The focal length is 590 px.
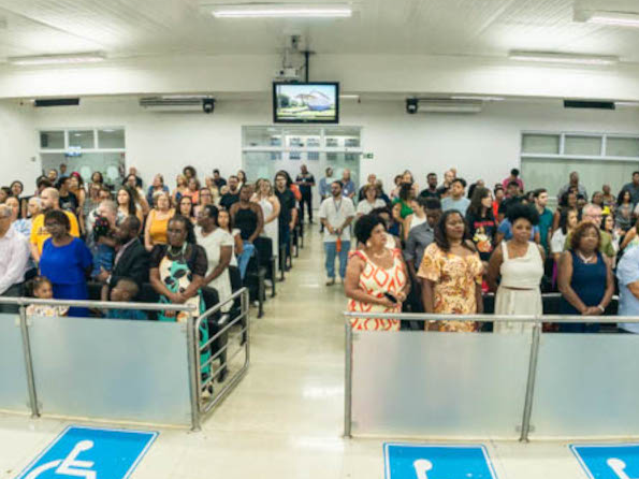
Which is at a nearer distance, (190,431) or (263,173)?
(190,431)

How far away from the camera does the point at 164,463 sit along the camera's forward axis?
3939mm

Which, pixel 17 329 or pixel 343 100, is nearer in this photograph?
pixel 17 329

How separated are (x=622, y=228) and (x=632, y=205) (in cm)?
334

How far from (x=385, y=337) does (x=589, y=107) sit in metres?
12.4

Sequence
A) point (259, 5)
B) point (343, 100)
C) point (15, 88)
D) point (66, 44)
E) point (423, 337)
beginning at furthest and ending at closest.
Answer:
1. point (343, 100)
2. point (15, 88)
3. point (66, 44)
4. point (259, 5)
5. point (423, 337)

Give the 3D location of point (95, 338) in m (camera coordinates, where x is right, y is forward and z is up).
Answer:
(-1.61, 4.34, -0.72)

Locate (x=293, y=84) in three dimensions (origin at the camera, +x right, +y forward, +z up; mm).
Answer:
(-334, 8174, 2101)

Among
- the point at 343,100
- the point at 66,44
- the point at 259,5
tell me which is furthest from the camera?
the point at 343,100

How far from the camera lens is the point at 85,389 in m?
4.46

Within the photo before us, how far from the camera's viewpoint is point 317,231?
545 inches

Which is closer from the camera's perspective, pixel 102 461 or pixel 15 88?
pixel 102 461

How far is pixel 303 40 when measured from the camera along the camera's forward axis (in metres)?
7.52

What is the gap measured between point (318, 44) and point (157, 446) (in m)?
5.56

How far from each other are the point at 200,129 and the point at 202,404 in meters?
11.8

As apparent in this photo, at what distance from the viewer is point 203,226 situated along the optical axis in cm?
570

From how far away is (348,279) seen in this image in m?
4.51

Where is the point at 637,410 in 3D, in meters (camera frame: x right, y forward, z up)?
(2.28, 4.13, -1.23)

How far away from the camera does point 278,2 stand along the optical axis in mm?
5513

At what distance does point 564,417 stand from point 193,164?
42.1 feet

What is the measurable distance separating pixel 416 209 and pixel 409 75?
9.84 ft

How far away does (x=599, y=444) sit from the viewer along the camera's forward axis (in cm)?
412

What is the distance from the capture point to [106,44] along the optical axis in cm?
772
